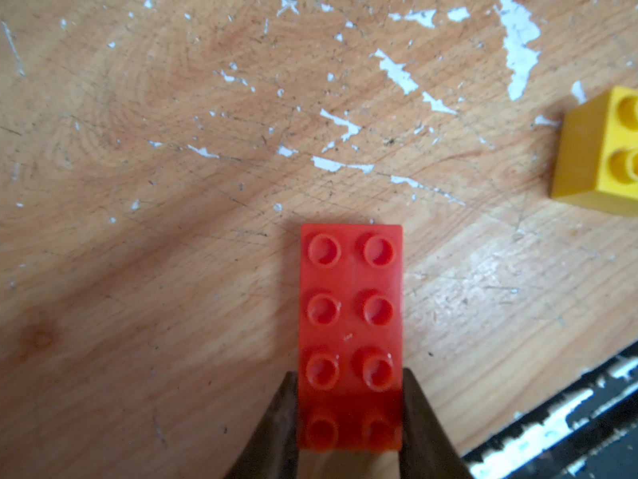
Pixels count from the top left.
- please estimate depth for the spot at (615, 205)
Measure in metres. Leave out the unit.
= 0.084
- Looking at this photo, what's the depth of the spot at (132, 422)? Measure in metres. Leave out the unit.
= 0.104
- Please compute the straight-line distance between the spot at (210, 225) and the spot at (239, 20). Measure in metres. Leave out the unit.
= 0.074
